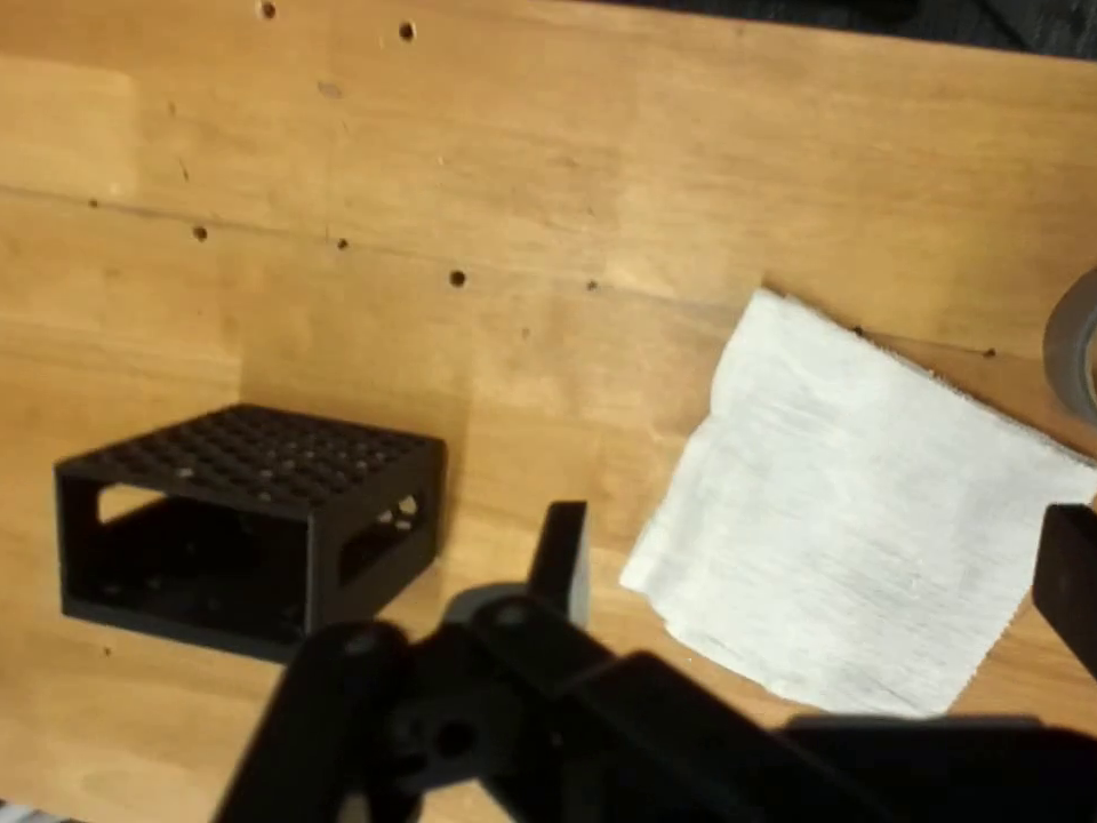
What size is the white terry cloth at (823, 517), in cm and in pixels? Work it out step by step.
Physical span ≈ 19.7 cm
Opposite edges: (687, 444), (1010, 617)
Span in pixels = √((1010 − 687)² + (617 − 444)²) = 366 px
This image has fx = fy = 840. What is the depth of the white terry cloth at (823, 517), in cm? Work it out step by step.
Depth = focal length × physical span / span in pixels = 840 × 19.7 / 366 = 45.2 cm
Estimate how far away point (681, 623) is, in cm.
49.1
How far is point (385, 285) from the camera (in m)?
0.481
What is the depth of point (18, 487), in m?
0.556
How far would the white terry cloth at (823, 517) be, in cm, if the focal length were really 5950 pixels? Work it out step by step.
Depth = focal length × physical span / span in pixels = 5950 × 19.7 / 366 = 320.3 cm
